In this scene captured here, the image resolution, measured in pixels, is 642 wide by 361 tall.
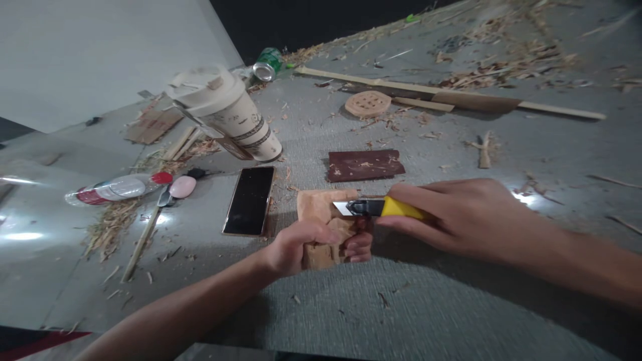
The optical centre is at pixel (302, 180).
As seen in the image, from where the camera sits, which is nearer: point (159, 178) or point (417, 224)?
point (417, 224)

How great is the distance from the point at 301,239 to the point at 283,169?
7.68 inches

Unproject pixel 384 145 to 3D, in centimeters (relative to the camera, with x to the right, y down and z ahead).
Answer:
(14.3, -8.1, 27.7)

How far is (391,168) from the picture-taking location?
0.239 m

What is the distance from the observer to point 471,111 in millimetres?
264

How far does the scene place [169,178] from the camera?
0.347 meters

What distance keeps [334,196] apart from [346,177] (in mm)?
108

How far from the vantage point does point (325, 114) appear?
1.152 feet

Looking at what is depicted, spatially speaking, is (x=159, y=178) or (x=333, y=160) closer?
(x=333, y=160)

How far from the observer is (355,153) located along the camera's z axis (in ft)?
0.886

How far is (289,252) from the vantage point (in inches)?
5.92

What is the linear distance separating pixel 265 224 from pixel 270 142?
0.185 metres

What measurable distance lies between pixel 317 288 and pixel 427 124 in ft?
1.237

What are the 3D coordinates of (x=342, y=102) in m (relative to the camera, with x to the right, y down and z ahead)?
(0.089, -0.232, 0.356)

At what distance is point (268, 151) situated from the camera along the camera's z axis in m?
0.287

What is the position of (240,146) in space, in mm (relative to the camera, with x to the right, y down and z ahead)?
(-98, -70, 250)

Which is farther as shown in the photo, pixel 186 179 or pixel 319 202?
pixel 186 179

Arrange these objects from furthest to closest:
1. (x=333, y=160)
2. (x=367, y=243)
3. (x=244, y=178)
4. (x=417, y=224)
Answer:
1. (x=244, y=178)
2. (x=333, y=160)
3. (x=367, y=243)
4. (x=417, y=224)

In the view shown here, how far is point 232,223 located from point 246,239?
43mm

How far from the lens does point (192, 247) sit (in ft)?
0.911

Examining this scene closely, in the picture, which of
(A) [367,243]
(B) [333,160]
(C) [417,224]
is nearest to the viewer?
(C) [417,224]

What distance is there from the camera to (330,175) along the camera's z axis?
269mm

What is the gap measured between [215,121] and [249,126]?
41mm
